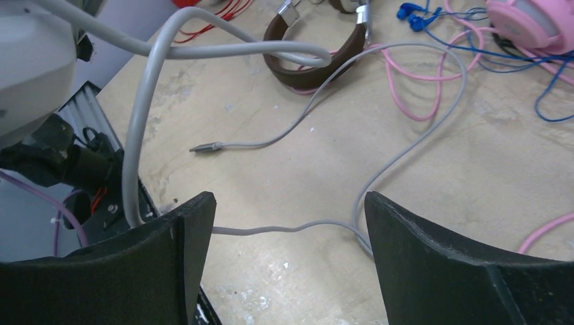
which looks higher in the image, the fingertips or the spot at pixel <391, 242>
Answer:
The fingertips are higher in the image.
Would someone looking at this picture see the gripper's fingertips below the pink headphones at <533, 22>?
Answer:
Yes.
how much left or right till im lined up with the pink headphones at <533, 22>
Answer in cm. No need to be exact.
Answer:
It's 20 cm right.
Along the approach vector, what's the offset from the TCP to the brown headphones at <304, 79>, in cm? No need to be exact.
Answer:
Roughly 24 cm.
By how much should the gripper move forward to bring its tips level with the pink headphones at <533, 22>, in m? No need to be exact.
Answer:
Roughly 0.16 m ahead of the tips.
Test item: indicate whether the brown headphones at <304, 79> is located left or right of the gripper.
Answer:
For the brown headphones at <304, 79>, it's right.
